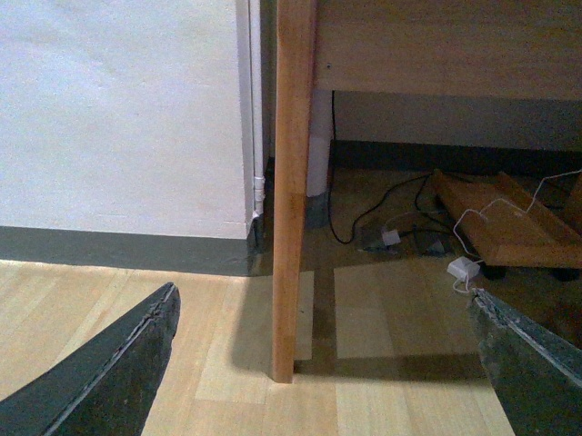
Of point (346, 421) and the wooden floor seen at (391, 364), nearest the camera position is point (346, 421).
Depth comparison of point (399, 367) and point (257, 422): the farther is point (399, 367).
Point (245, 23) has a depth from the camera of 64.9 cm.
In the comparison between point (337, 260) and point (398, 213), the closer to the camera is point (337, 260).
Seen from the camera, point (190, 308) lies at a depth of 85.7 cm.
